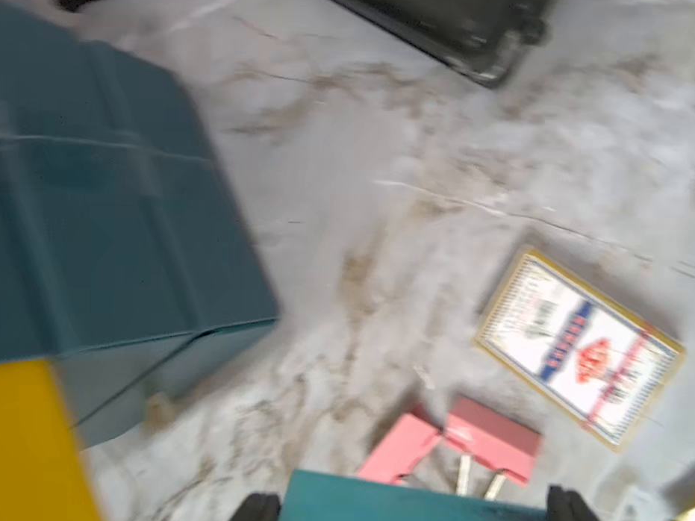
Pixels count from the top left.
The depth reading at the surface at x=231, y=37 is 38.7 centimeters.
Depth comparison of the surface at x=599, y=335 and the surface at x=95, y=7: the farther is the surface at x=95, y=7.
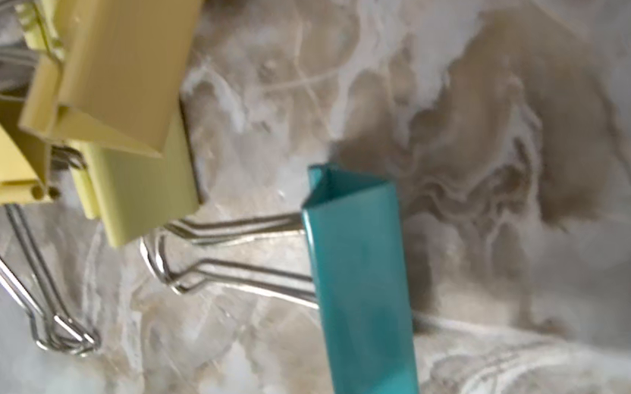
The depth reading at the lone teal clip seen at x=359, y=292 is 10.2 centimeters.
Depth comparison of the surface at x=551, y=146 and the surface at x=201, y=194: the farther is the surface at x=201, y=194.
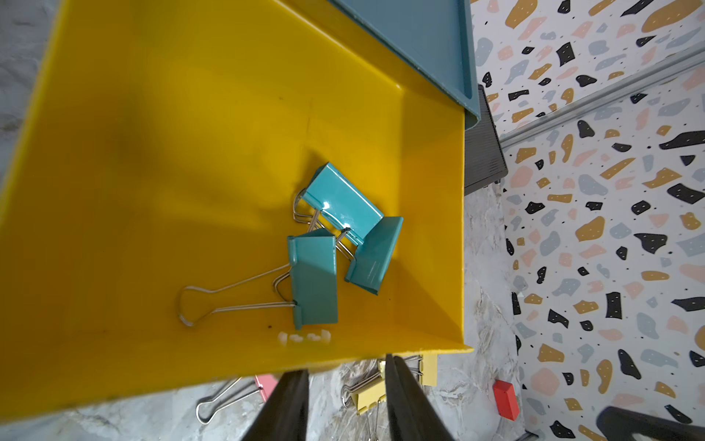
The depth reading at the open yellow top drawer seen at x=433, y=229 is 16.7 centimeters.
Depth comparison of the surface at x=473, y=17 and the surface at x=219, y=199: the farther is the surface at x=473, y=17.
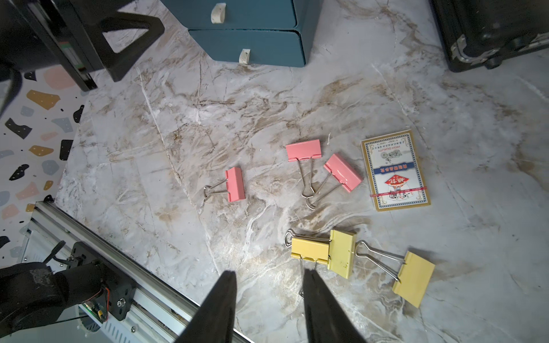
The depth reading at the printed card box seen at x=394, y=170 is 24.0 centimeters.
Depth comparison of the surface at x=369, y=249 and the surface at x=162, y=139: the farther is the surface at x=162, y=139.
